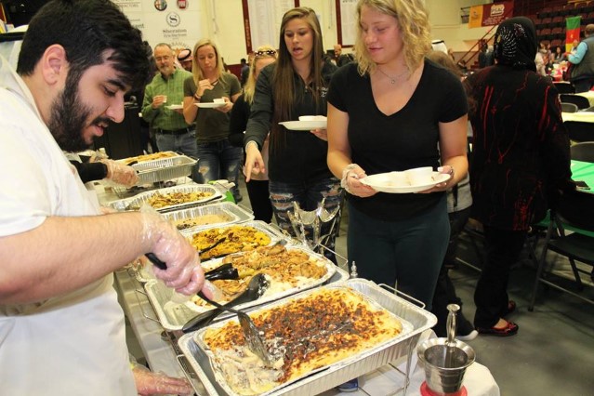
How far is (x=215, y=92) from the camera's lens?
3568mm

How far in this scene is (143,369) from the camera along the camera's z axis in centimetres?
114

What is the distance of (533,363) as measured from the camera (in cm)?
217

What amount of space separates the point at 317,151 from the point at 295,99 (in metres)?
0.27

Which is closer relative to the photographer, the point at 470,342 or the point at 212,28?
the point at 470,342

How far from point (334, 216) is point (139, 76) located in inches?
43.0

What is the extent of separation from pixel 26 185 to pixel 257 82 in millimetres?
1755

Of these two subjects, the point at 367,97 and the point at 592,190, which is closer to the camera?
the point at 367,97

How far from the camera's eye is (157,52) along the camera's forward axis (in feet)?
12.9

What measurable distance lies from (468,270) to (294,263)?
6.61 ft

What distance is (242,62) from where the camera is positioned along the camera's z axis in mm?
8242

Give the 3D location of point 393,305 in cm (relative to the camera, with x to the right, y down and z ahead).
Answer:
(25, 28, 118)

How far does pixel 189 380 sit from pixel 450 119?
1.11 metres

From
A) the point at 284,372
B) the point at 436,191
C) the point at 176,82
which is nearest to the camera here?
the point at 284,372

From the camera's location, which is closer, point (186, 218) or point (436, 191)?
point (436, 191)

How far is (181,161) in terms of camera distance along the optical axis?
9.50 ft

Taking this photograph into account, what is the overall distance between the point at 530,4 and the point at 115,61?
1447 cm

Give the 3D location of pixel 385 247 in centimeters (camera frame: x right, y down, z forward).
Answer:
(31, 17, 156)

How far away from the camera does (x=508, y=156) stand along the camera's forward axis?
2121mm

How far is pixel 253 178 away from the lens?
267cm

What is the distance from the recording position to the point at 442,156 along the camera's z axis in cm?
160

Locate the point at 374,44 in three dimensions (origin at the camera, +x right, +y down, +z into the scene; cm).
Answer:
(25, -50, 147)

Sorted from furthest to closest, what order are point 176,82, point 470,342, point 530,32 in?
1. point 176,82
2. point 470,342
3. point 530,32
